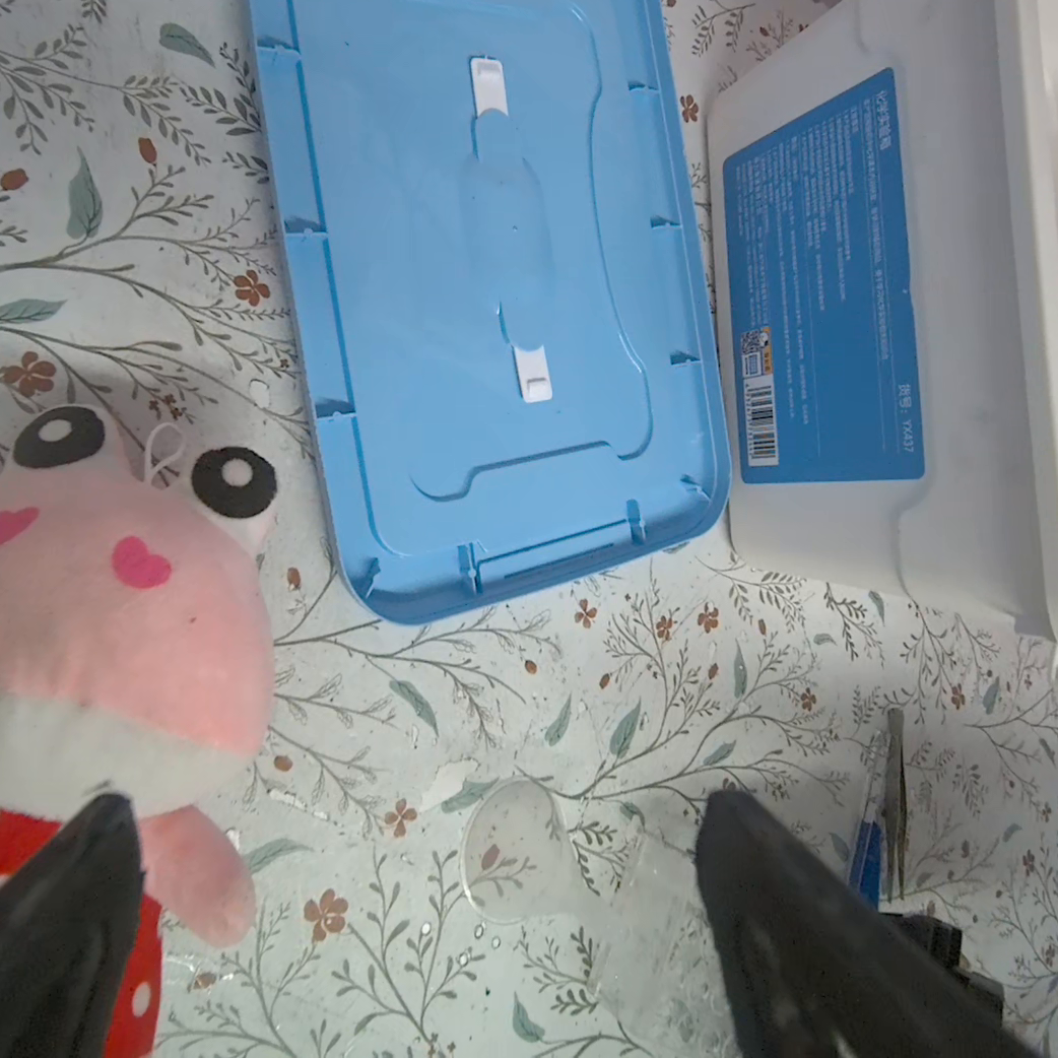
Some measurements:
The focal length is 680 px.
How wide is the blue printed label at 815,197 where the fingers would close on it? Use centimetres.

9.4

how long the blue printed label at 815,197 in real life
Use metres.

0.181

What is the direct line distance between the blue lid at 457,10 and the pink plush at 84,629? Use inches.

12.4

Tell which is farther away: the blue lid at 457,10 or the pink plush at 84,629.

blue lid

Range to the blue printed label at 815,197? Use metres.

0.354

